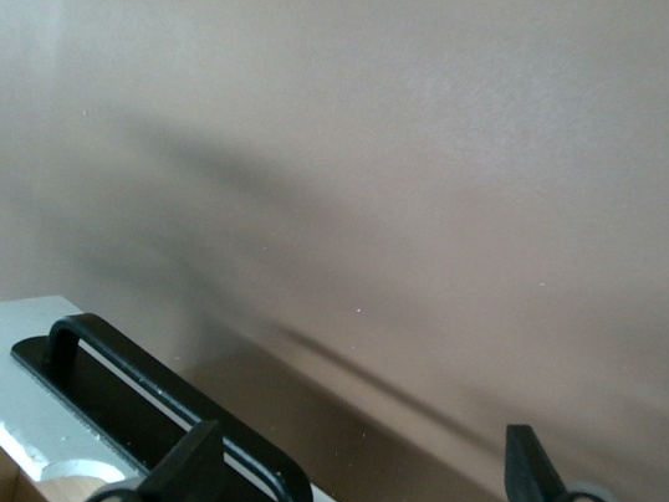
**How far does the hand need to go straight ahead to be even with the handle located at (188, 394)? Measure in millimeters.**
About 43 millimeters.

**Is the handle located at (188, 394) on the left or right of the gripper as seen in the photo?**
Left.

